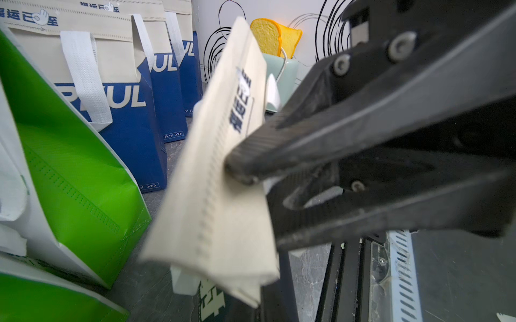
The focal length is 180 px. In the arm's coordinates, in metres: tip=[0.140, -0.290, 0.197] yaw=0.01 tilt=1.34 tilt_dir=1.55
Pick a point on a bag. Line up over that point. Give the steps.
Bag: pixel (83, 220)
Going straight down, the gripper lands: below the image
Gap right in the image ≈ -0.164 m
Gap up in the image ≈ 0.063 m
Image right, in the arm's axes = (cos(yaw), sin(yaw)) = (cos(0.01), sin(0.01)) = (1.000, 0.010)
Image up, in the arm's axes = (-sin(yaw), cos(yaw)) = (-0.010, 1.000)
Move = gap right × image right + gap up × image up = -0.164 × (1.000, 0.010) + 0.063 × (-0.010, 1.000) = (-0.165, 0.061) m
Goal = tip + move = (0.140, -0.290) + (-0.165, 0.061) = (-0.025, -0.229) m
Distance to move = √((-0.165)² + 0.061²) = 0.176 m
Already lined up (within 0.02 m)? 0.176 ≥ 0.02, so no
